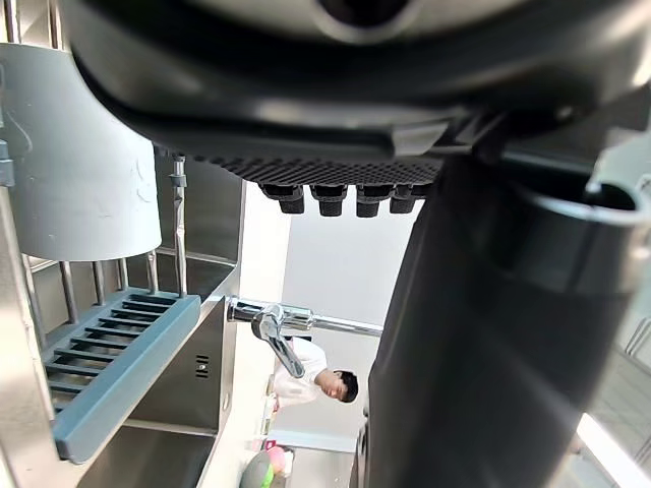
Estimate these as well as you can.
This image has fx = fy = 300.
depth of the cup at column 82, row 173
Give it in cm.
It's 16 cm away.
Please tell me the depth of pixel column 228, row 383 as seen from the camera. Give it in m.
I'd say 0.56 m.
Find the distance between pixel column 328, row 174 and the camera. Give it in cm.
Estimated at 8 cm.
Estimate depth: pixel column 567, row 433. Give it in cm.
Depth: 5 cm.
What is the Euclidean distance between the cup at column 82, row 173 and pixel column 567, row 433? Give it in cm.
About 22 cm apart.
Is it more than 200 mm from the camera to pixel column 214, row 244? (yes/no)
Yes
